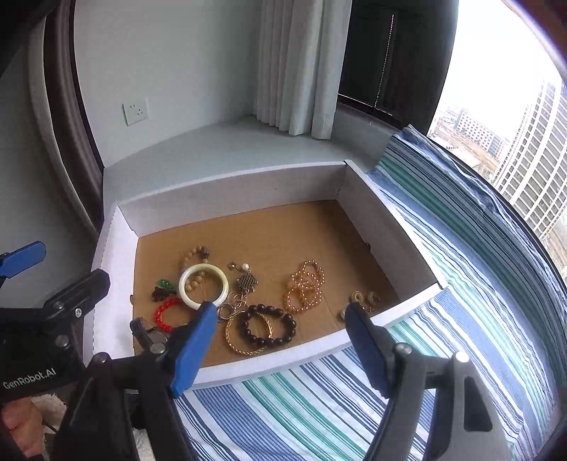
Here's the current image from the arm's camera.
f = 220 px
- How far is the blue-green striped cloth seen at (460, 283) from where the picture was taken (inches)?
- ~14.1 in
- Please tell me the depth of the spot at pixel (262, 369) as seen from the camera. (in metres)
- ~0.180 m
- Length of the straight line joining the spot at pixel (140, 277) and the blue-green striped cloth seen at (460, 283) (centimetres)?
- ~66.1 cm
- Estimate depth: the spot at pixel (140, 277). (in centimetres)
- ~33.3 cm
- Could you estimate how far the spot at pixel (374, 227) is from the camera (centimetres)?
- ~37.4 cm
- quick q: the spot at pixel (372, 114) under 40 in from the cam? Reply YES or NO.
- YES
